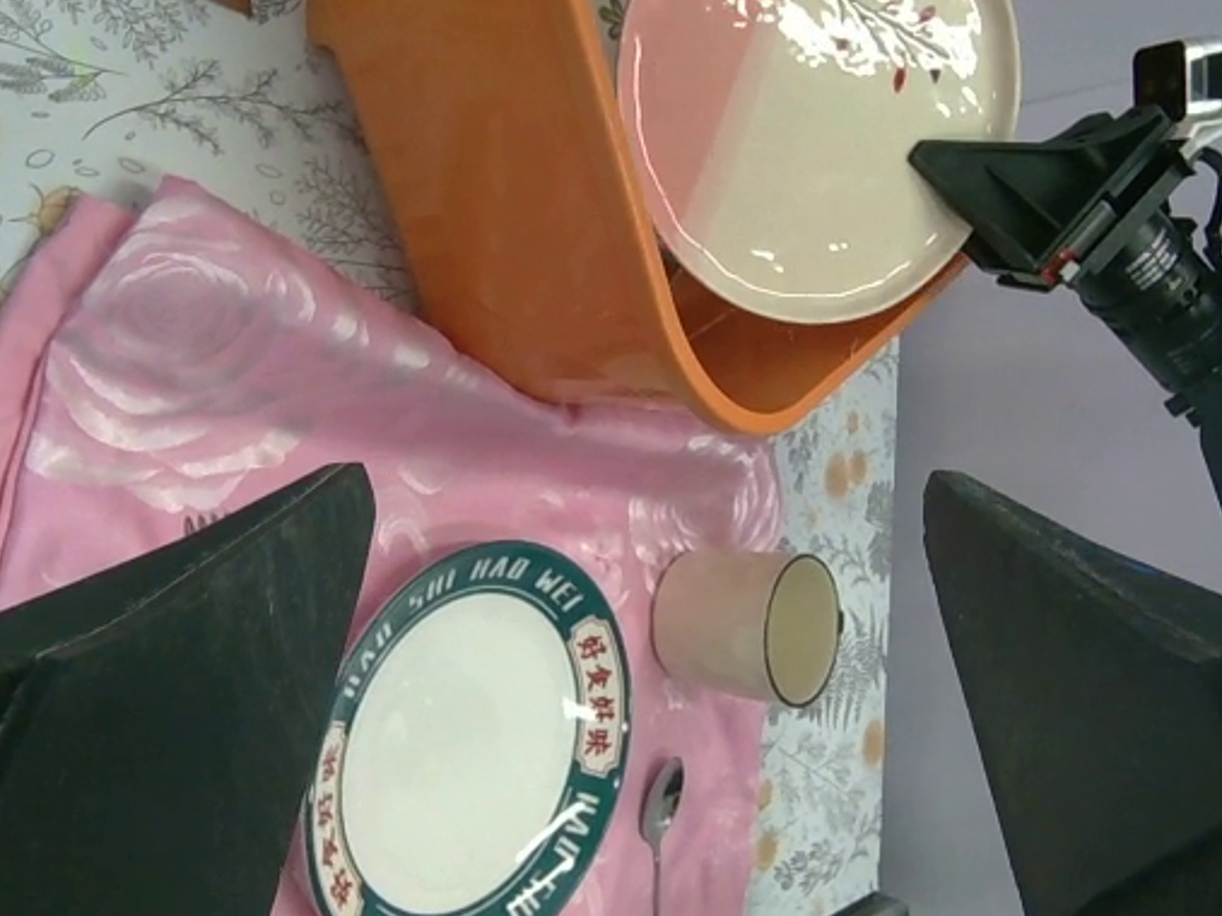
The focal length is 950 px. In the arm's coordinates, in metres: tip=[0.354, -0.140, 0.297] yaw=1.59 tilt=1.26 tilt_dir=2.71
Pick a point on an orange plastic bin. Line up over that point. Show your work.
Orange plastic bin: at (449, 8)
Where the gripper would land: (2, 506)
Gap right in the image ≈ 0.087 m
Gap up in the image ≈ 0.178 m
Image right, in the arm's axes = (cos(yaw), sin(yaw)) = (cos(1.59), sin(1.59)) = (-0.019, 1.000)
Image up, in the arm's axes = (-sin(yaw), cos(yaw)) = (-1.000, -0.019)
Move = gap right · image right + gap up · image up = 0.087 · (-0.019, 1.000) + 0.178 · (-1.000, -0.019) = (-0.180, 0.084) m
New position = tip + move = (0.354, -0.140) + (-0.180, 0.084) = (0.174, -0.056) m
Distance to move = √((-0.180)² + 0.084²) = 0.199 m
Lined up before the move (within 0.02 m)? 0.199 ≥ 0.02, so no
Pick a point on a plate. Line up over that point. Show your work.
Plate: at (820, 20)
Where the gripper would land: (2, 506)
Gap right in the image ≈ 0.243 m
Gap up in the image ≈ 0.221 m
Image right, in the arm's axes = (cos(yaw), sin(yaw)) = (cos(1.59), sin(1.59)) = (-0.019, 1.000)
Image up, in the arm's axes = (-sin(yaw), cos(yaw)) = (-1.000, -0.019)
Move = gap right · image right + gap up · image up = 0.243 · (-0.019, 1.000) + 0.221 · (-1.000, -0.019) = (-0.226, 0.239) m
New position = tip + move = (0.354, -0.140) + (-0.226, 0.239) = (0.128, 0.099) m
Distance to move = √((-0.226)² + 0.239²) = 0.329 m
Lined up before the move (within 0.02 m)? 0.329 ≥ 0.02, so no
